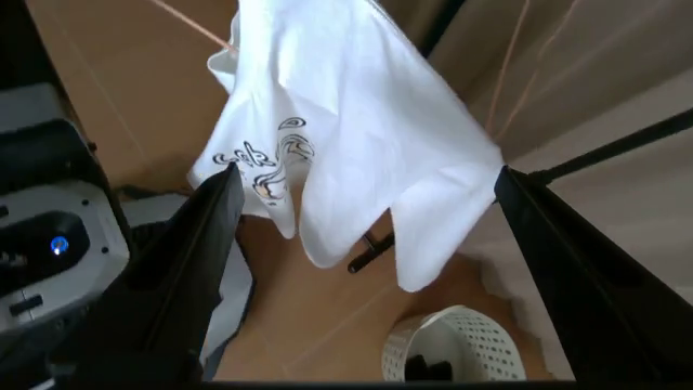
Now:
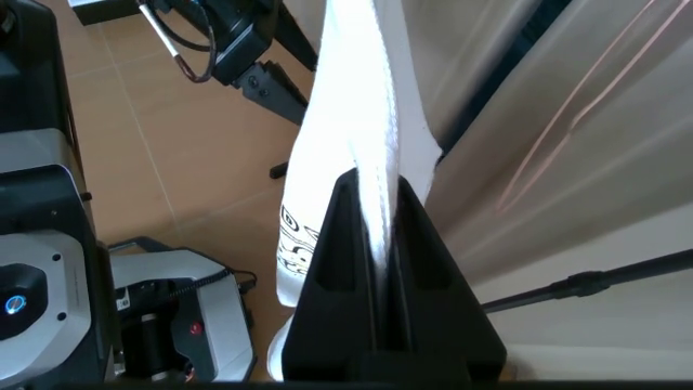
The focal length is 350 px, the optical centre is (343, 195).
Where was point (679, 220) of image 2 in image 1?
[613, 118]
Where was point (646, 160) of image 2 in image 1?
[589, 67]
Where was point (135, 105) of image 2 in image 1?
[83, 50]
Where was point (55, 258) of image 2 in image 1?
[84, 203]
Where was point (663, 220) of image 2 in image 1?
[600, 119]
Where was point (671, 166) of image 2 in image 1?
[609, 70]
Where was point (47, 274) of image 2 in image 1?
[81, 217]
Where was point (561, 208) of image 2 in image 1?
[518, 117]
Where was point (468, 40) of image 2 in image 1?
out of view
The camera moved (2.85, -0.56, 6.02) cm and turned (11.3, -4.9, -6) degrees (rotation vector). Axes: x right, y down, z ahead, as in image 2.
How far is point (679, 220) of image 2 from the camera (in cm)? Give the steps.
Match in image 1: (613, 118)
Lens distortion: too large to triangulate
Depth ≈ 52.8 cm
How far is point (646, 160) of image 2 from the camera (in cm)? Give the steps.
Match in image 1: (589, 67)
Lens distortion: too large to triangulate
Depth ≈ 55.0 cm
